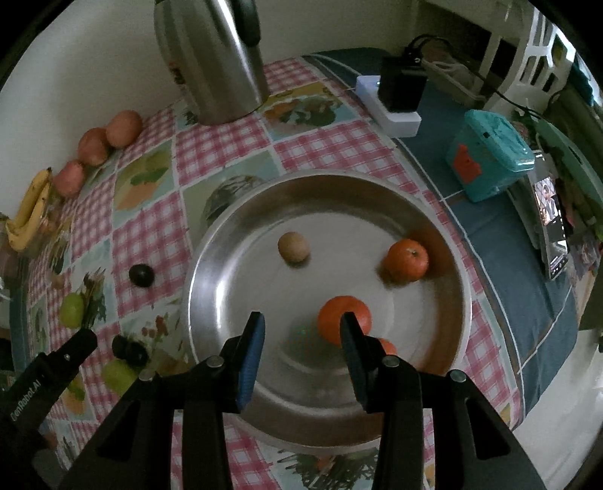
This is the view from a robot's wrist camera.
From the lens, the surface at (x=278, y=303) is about 195 mm away.
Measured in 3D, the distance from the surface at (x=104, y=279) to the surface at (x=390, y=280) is 335 mm.
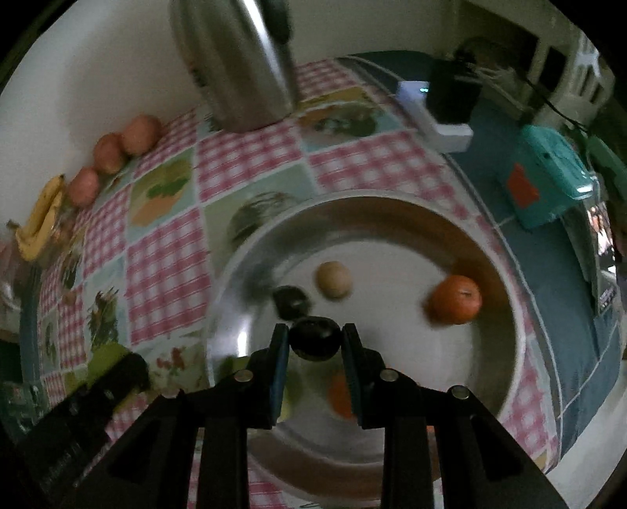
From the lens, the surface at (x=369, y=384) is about 74 mm away.
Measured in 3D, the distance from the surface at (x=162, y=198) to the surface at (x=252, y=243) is 176 mm.
